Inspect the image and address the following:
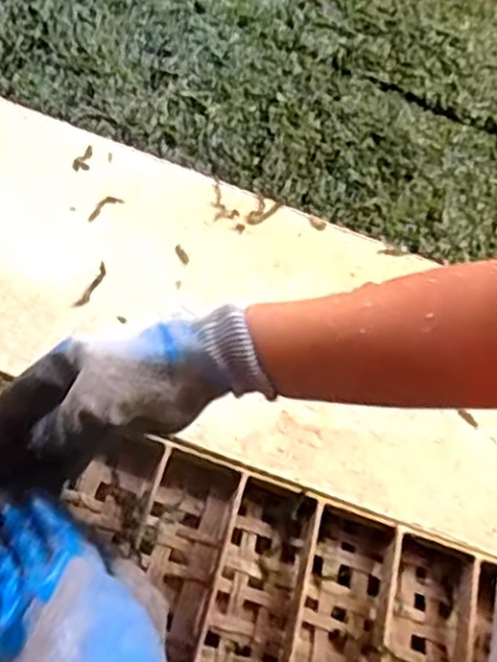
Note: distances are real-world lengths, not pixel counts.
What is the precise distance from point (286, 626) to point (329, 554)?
6.0 cm

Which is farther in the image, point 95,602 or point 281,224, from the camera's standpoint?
point 281,224

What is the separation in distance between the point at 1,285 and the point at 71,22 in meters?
0.300

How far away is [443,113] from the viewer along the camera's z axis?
2.535 feet

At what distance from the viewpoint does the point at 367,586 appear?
552 mm

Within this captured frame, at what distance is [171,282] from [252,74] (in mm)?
258

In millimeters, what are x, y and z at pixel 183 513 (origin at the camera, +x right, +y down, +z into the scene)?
(-49, 133, 541)

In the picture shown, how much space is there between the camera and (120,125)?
25.17 inches

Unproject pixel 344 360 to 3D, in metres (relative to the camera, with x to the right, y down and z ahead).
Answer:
(0.053, 0.015, 0.412)

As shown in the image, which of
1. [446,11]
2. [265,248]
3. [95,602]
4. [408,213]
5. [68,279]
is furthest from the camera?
[446,11]

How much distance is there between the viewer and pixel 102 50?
66.7 centimetres

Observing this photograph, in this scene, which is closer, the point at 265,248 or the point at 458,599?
the point at 458,599

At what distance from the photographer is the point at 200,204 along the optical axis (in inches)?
24.43

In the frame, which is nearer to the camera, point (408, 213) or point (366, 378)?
point (366, 378)

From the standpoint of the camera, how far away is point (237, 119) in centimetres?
68.3

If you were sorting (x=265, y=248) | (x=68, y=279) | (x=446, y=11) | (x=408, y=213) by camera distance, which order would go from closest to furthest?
(x=68, y=279), (x=265, y=248), (x=408, y=213), (x=446, y=11)

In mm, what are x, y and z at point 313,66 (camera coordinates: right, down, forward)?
(67, -274, 735)

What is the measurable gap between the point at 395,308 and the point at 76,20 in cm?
47.3

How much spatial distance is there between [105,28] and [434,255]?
38.5cm

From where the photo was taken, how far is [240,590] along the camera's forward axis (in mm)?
524

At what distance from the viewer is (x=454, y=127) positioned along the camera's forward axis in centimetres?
76.8

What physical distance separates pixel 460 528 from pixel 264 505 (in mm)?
144

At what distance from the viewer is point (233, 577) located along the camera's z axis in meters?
0.527
